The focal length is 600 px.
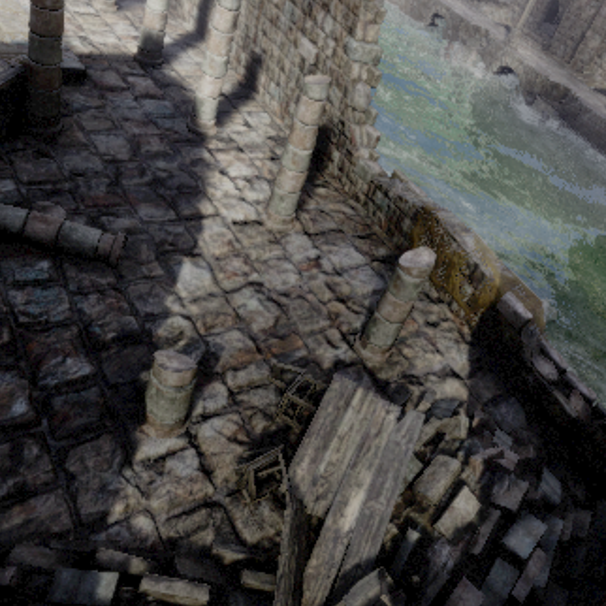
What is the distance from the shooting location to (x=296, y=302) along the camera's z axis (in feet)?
36.7

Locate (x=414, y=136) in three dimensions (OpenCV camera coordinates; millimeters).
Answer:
(5304, -7840, 27246)

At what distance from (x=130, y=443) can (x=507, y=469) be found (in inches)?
206

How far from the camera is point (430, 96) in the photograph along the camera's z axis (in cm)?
3166

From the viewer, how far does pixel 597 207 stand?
88.5 feet

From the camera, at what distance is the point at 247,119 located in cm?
1564

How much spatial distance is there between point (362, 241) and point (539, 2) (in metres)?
37.4

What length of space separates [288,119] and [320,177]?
7.68 feet

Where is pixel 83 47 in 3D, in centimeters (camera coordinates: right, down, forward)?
(-563, -671, 1607)

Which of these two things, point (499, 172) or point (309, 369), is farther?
point (499, 172)

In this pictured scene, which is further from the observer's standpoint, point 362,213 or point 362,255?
point 362,213

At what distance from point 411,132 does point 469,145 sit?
317 cm

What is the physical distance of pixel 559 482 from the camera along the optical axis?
906cm

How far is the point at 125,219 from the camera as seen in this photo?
11.5 meters

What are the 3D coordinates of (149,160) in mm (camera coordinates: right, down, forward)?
(-3178, -3060, 13060)

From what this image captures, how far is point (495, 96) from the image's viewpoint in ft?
113

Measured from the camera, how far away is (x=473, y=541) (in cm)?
781

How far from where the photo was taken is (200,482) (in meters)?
8.08

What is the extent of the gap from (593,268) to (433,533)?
18174mm

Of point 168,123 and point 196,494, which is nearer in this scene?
point 196,494

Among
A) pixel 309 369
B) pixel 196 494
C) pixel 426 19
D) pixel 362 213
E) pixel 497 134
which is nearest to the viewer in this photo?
pixel 196 494

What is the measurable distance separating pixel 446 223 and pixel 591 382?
8117mm

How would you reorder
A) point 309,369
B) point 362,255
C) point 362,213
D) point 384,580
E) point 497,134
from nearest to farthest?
1. point 384,580
2. point 309,369
3. point 362,255
4. point 362,213
5. point 497,134
